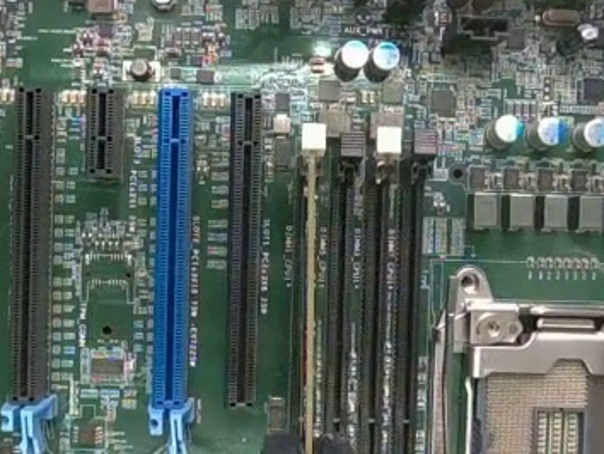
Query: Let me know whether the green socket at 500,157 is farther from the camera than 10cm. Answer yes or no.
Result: no green socket in this image
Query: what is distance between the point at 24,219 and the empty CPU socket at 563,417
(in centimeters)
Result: 16.9cm
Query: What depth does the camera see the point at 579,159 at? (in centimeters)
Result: 20.5cm
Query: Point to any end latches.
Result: 316,137
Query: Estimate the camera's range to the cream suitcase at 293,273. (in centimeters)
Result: not in view
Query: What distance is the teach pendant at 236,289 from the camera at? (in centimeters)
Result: not visible
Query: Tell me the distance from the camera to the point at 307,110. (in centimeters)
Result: 19.9cm
